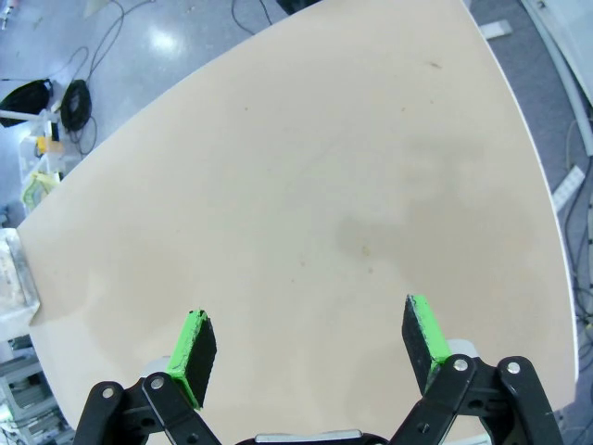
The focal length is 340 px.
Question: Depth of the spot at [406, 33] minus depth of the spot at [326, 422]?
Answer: -58 mm

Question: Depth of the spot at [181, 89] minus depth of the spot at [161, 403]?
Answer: 379 mm

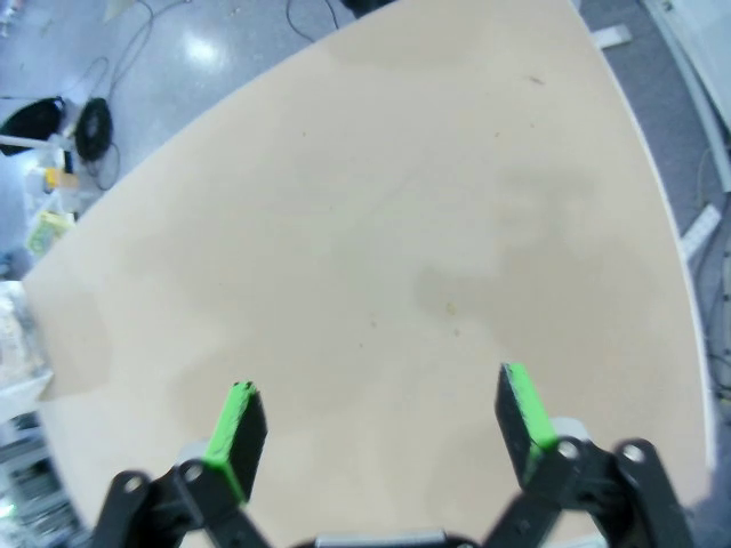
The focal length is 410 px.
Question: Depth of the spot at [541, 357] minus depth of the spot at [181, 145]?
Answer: -138 mm

